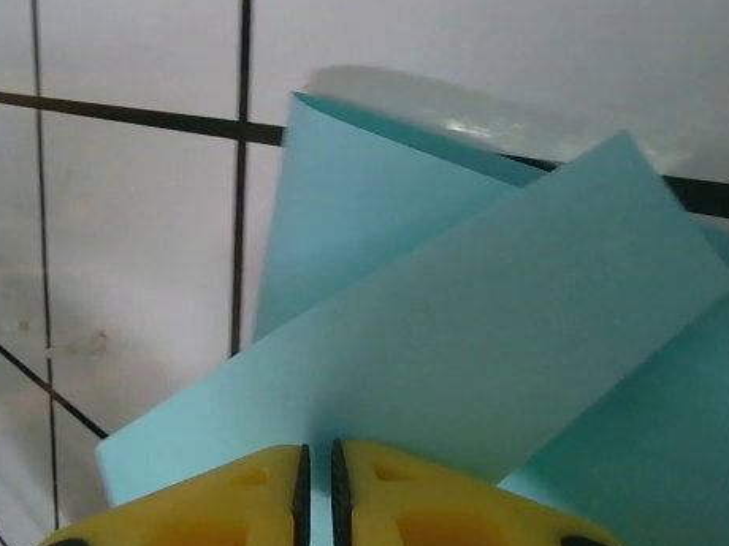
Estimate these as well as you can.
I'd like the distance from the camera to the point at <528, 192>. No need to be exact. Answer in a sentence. As far as I can tell, the point at <528, 192> is 8 cm from the camera.
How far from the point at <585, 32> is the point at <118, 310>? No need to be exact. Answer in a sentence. A string stretched from the point at <118, 310> to the point at <585, 32> would measure 14 cm.
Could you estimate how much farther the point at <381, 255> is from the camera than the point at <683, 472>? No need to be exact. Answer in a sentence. The point at <381, 255> sits deeper in the scene than the point at <683, 472>, by 2 cm.
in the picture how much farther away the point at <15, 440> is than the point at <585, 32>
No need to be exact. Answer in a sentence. The range offset of the point at <15, 440> beyond the point at <585, 32> is 16 cm.
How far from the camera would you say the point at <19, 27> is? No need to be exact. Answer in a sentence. The distance between the lens and the point at <19, 27> is 19 cm.
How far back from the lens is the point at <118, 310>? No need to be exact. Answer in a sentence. The point at <118, 310> has a depth from the camera of 17 cm.
